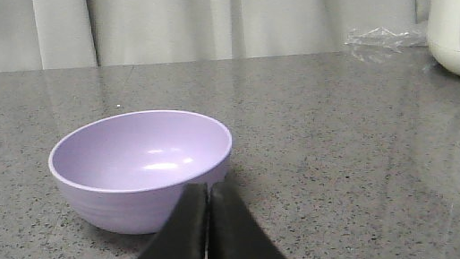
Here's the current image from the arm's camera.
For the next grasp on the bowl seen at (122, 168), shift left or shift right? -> It's left for the bowl seen at (122, 168).
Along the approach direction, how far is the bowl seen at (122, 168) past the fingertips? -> Around 23.0 centimetres to go.
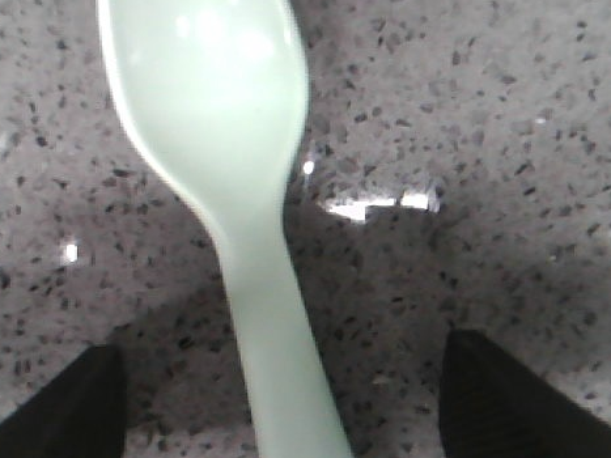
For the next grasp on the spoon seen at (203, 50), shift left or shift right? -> It's left for the spoon seen at (203, 50).
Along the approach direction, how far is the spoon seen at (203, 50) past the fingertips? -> Around 1.2 centimetres to go.
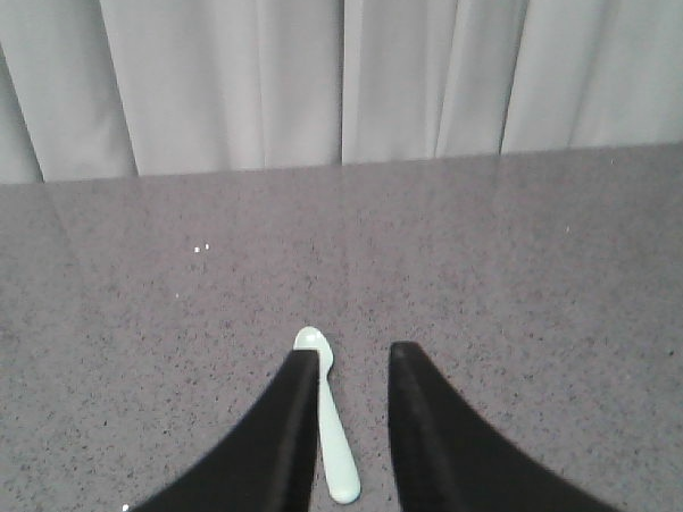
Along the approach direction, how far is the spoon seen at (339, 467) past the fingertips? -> Around 21.2 centimetres to go.
